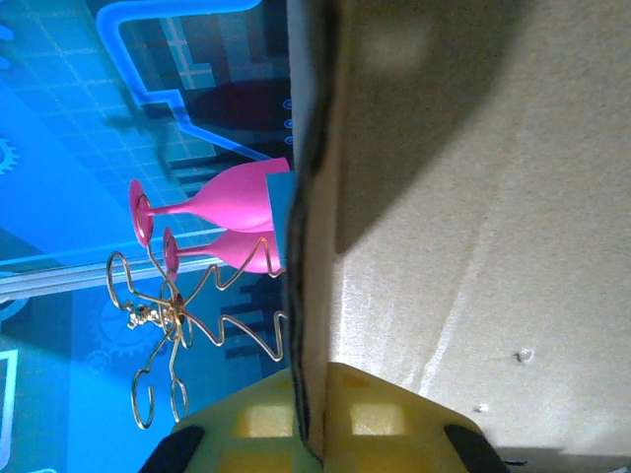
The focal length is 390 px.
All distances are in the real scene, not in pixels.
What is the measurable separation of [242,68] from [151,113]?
0.124m

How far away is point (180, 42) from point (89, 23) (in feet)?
0.246

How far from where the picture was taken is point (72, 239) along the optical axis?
68.8 centimetres

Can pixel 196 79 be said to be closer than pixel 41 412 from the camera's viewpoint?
Yes

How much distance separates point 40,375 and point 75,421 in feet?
0.372

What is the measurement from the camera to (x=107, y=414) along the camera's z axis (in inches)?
28.25

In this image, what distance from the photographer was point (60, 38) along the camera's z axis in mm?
338

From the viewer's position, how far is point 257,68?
1.326ft

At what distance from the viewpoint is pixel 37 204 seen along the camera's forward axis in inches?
22.40

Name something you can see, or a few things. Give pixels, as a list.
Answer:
- pink glasses [227, 212]

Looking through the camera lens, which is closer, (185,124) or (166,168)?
(185,124)

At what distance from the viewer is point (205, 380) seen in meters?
0.750

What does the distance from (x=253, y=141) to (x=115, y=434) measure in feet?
1.967

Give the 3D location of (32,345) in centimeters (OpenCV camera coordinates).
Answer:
(-56.0, 20.6, 75.0)

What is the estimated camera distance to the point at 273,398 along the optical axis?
0.239 ft

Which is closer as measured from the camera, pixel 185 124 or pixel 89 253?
pixel 185 124

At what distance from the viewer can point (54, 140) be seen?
45.3 centimetres

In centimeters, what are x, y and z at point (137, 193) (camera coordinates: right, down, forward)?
(-18.8, -4.9, 40.2)
